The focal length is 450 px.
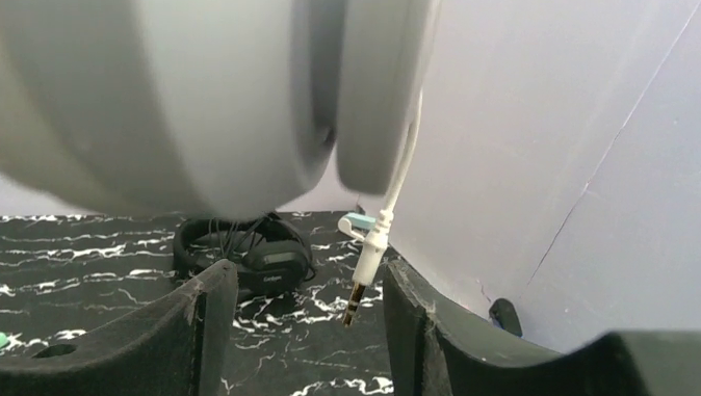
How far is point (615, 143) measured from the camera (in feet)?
1.743

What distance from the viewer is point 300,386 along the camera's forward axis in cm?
45.8

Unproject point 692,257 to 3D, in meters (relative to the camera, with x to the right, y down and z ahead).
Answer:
(0.345, 0.060, 0.466)

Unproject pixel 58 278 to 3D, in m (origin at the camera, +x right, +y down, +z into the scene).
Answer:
(-0.339, 0.093, 0.501)

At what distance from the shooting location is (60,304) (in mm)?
468

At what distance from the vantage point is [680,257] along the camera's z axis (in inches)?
18.64

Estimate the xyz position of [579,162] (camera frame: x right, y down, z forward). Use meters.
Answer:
(0.280, -0.043, 0.564)

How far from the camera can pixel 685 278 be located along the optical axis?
0.469 meters

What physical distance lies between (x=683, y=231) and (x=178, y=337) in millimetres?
539

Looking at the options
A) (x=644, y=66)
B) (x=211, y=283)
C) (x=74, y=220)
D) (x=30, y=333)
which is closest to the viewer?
(x=211, y=283)

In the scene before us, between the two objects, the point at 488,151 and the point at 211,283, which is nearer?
the point at 211,283

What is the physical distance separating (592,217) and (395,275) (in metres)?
0.505

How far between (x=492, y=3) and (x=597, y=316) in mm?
454

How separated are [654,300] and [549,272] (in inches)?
4.76

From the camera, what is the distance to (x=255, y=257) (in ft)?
1.795

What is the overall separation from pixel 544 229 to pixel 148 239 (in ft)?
1.769

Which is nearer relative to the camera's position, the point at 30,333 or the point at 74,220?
the point at 30,333

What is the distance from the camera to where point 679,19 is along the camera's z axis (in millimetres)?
487

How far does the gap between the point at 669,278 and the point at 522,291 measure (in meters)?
0.176

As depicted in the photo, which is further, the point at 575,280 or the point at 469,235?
the point at 469,235

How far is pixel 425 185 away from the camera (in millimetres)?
779

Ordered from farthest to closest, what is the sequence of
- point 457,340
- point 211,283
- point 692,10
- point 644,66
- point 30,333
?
point 644,66 → point 692,10 → point 30,333 → point 211,283 → point 457,340

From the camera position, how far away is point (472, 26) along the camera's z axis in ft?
2.316
